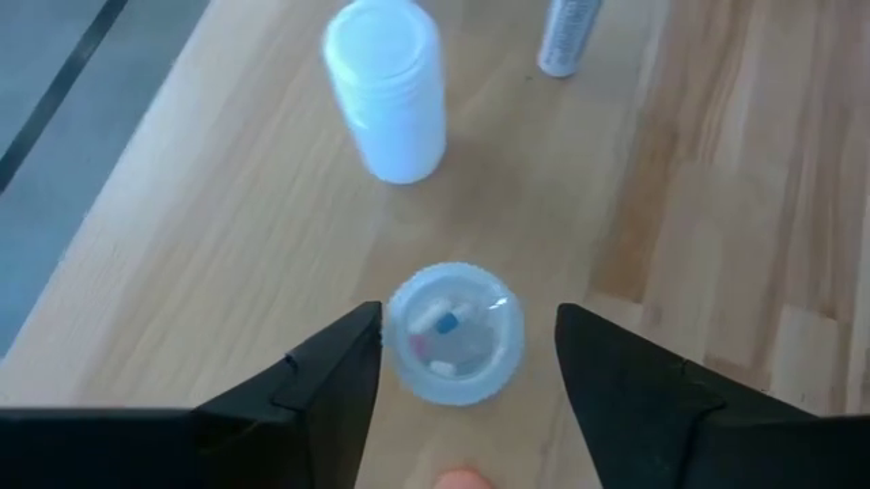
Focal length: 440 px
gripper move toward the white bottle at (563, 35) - Right: 1.4 inches, up: 2.9 inches and forward: 3.4 inches.
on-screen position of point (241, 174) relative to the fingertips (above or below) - Above.
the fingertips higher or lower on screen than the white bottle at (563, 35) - Lower.
